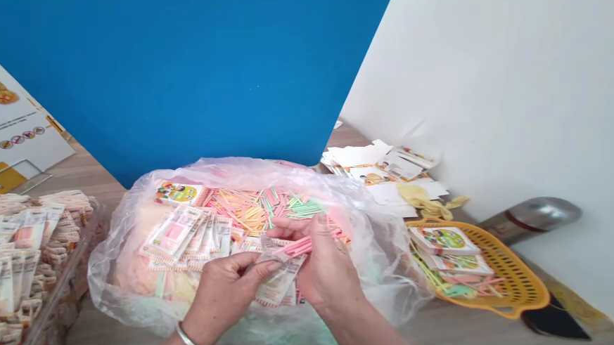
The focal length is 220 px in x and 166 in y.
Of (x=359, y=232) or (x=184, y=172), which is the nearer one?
(x=184, y=172)

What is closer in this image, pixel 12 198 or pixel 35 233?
pixel 35 233

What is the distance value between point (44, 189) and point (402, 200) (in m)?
1.057

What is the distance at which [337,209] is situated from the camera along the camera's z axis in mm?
486

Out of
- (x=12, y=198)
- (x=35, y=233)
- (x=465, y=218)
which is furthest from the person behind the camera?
(x=465, y=218)

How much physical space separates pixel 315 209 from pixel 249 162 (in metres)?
0.179

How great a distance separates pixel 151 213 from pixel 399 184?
65.1 centimetres

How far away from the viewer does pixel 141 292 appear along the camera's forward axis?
288mm

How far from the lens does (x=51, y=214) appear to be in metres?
0.288

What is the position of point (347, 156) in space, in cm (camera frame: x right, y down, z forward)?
(12.1, -6.9, 79.0)

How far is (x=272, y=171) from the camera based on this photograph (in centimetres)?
41.6

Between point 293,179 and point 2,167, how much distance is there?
0.852 metres

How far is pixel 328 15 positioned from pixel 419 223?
56.2cm

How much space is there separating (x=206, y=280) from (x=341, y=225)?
290 millimetres

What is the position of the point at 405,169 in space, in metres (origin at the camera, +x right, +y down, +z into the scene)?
(0.246, -0.013, 0.691)

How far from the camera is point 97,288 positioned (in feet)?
0.781

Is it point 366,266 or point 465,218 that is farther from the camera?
point 465,218

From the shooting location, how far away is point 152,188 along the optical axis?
0.362 metres

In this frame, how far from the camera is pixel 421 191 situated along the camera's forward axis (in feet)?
2.384

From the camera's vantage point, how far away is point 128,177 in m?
0.481

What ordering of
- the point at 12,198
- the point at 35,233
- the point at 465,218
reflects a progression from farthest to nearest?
the point at 465,218
the point at 12,198
the point at 35,233

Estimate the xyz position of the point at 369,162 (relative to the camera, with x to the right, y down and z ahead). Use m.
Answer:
(0.182, -0.044, 0.778)

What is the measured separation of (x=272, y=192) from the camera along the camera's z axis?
0.470m
